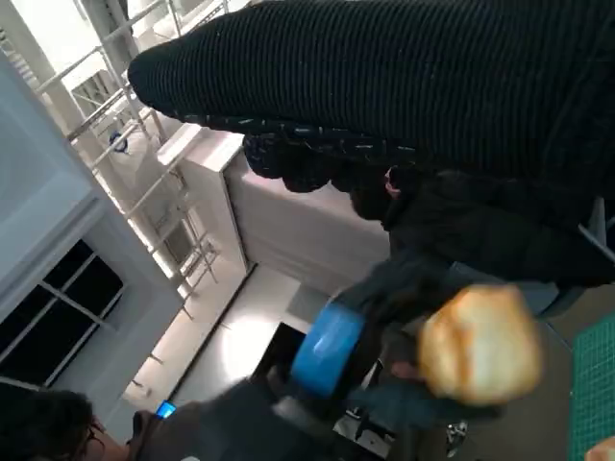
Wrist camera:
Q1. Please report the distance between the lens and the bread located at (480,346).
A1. 0.193m

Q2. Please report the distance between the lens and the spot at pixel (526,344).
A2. 0.189m

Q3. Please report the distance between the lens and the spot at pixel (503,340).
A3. 0.191m

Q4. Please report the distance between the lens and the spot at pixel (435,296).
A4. 0.251m

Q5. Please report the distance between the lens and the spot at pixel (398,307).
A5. 0.247m

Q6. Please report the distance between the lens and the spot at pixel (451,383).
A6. 0.199m

